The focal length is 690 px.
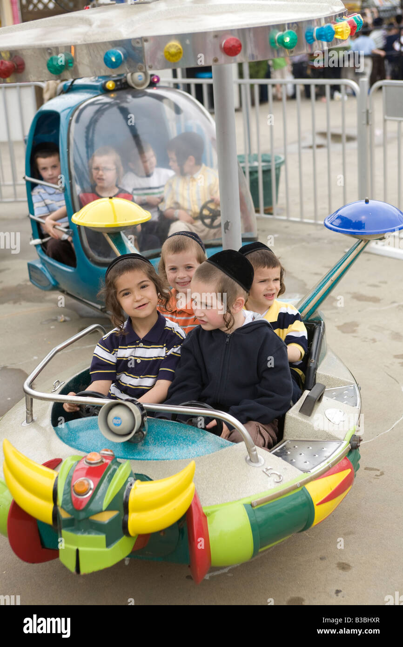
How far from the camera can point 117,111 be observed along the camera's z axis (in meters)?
4.64

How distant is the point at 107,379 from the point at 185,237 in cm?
70

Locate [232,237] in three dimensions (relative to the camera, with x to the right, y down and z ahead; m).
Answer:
(0.15, -0.41, 3.25)

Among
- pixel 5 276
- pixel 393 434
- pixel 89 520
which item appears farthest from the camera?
pixel 5 276

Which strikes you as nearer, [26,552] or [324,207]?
[26,552]

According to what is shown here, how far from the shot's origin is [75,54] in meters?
2.31

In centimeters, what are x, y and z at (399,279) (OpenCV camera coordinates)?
(151, -34, 526)

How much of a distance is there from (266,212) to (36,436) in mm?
5105

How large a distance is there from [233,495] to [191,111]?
11.4 feet

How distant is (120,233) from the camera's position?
131 inches

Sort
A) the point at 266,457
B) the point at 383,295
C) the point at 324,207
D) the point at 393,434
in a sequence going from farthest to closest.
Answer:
the point at 324,207 → the point at 383,295 → the point at 393,434 → the point at 266,457

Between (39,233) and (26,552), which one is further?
(39,233)

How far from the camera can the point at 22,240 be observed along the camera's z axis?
6.80 m

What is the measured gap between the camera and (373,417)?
3.41 metres

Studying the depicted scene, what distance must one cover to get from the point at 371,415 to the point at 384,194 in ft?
11.0

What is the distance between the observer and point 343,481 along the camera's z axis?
7.73 ft

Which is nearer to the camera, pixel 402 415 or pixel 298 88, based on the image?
pixel 402 415

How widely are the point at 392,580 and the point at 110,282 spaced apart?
4.91 feet

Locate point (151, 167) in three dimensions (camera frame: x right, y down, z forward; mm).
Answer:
(-340, -1049, 4633)

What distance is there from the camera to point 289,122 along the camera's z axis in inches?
490

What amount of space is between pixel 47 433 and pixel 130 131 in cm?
273

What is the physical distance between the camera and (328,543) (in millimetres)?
2584

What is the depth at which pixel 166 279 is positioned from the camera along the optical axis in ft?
9.91
